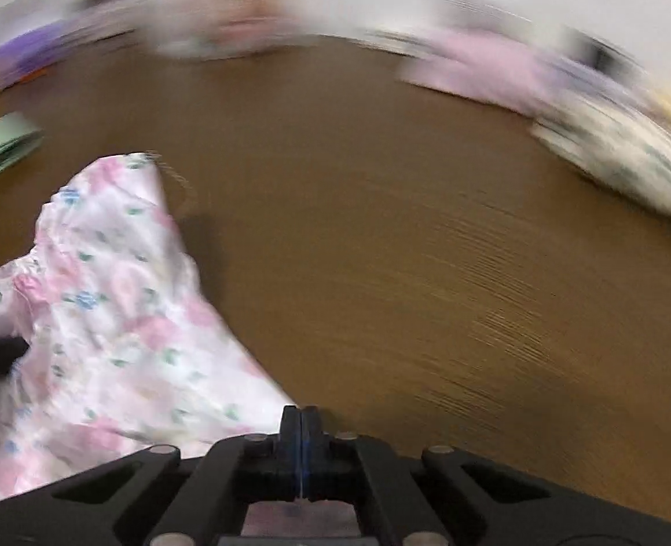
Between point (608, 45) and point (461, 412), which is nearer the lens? point (461, 412)
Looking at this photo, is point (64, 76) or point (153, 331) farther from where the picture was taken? point (64, 76)
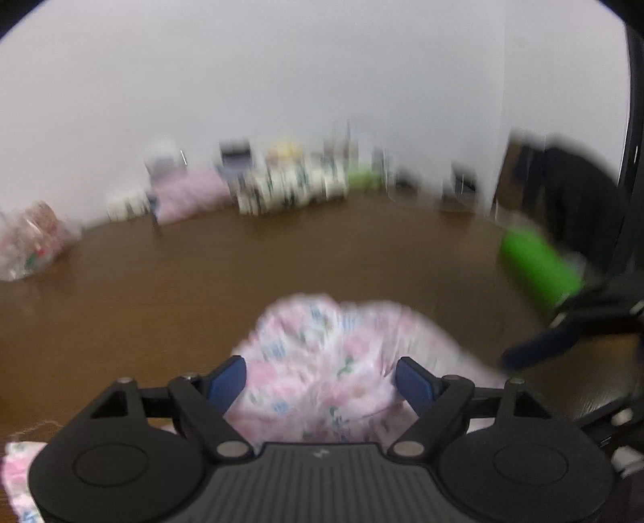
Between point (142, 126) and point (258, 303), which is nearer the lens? point (258, 303)
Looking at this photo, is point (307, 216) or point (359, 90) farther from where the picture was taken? point (359, 90)
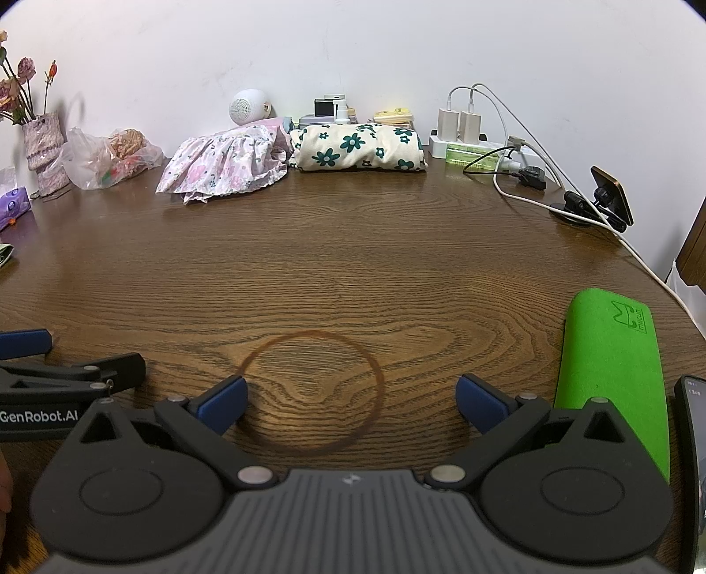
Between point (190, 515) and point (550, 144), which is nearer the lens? point (190, 515)
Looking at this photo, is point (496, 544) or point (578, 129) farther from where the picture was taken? point (578, 129)
